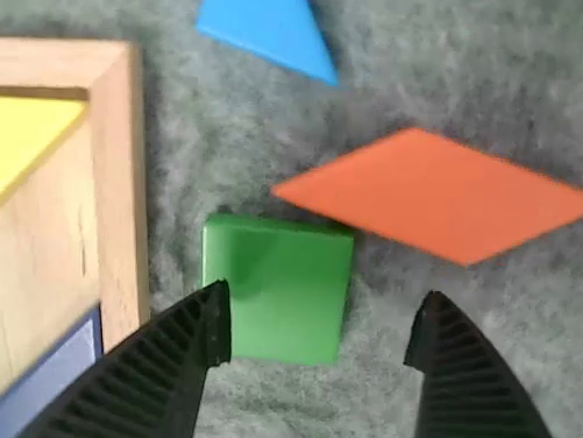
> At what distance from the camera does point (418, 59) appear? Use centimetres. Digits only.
12.3
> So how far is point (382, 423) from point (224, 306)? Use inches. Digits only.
2.4
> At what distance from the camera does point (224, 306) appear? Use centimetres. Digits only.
11.9
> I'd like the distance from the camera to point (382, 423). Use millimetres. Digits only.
147
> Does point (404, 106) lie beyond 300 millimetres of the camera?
no
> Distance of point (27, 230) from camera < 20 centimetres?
yes
